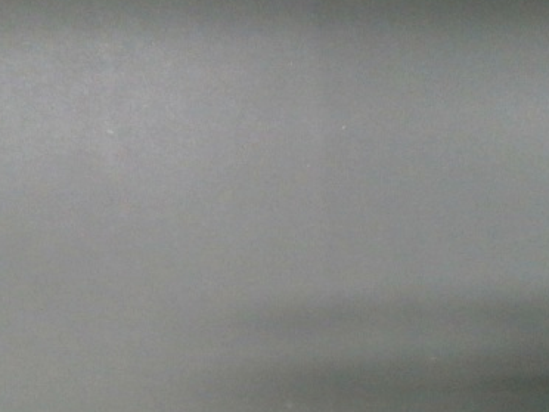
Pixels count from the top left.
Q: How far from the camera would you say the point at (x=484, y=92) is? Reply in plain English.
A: The camera is separated from the point at (x=484, y=92) by 595 mm.
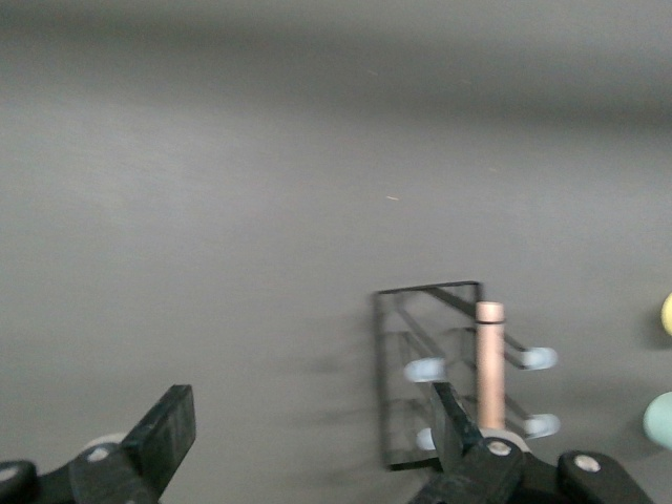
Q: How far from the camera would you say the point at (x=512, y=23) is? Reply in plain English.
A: The camera is separated from the point at (x=512, y=23) by 497 mm.
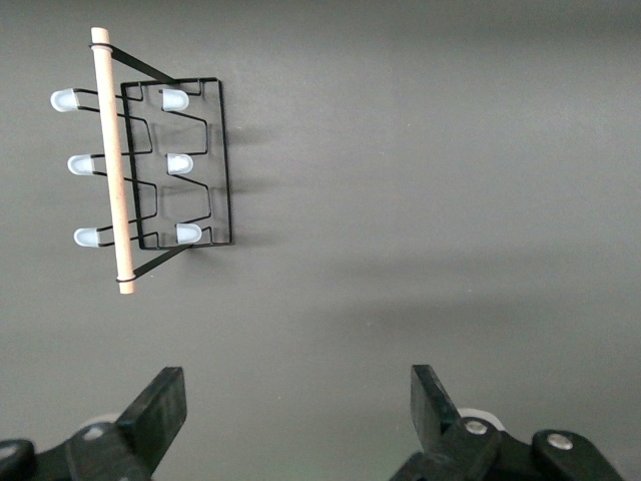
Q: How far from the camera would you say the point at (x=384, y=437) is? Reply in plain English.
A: The camera is separated from the point at (x=384, y=437) by 612 mm.
